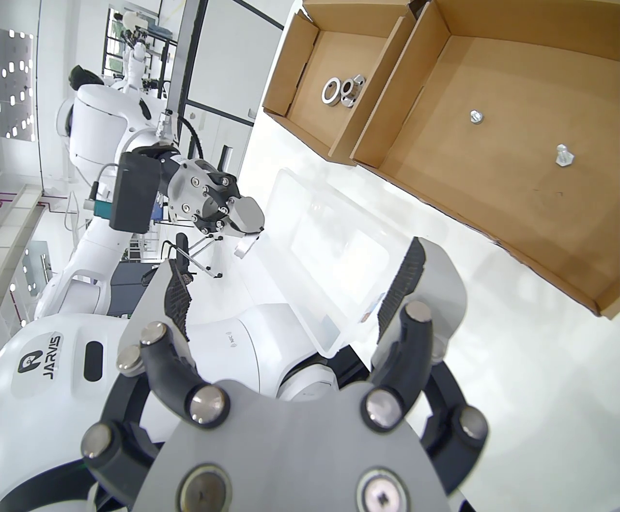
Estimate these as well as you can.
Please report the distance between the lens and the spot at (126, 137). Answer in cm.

26.6 cm

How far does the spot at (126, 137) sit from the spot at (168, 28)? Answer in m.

5.803 m

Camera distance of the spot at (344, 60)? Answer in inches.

17.7 in

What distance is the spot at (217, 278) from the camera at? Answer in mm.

3450 mm

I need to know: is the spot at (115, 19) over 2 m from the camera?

Yes

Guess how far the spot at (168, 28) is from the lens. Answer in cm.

398.0 cm

